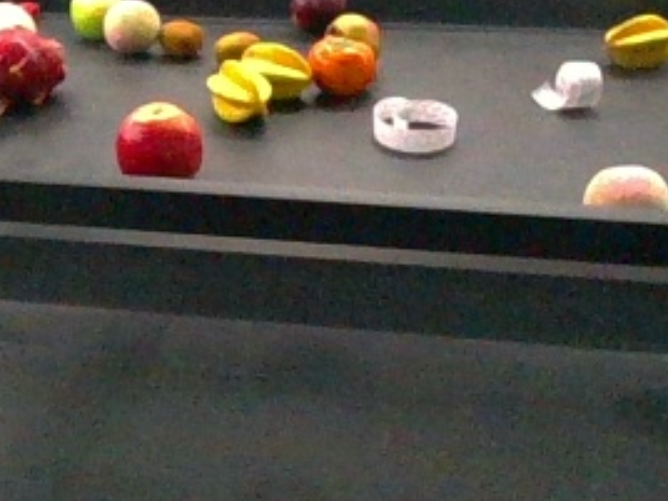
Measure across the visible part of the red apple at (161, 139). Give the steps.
True size ≈ 8.7 cm
Edges: (118, 139), (200, 139)
Size in the image = 200 − 118 = 82 px
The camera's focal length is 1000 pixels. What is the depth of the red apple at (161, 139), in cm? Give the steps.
Depth = focal length × true size / size in the image = 1000 × 8.7 / 82 = 106.1 cm
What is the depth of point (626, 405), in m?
0.751
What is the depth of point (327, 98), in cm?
127.3
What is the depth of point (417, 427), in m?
0.733
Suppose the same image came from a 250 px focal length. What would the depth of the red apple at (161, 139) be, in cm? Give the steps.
Depth = focal length × true size / size in the image = 250 × 8.7 / 82 = 26.5 cm
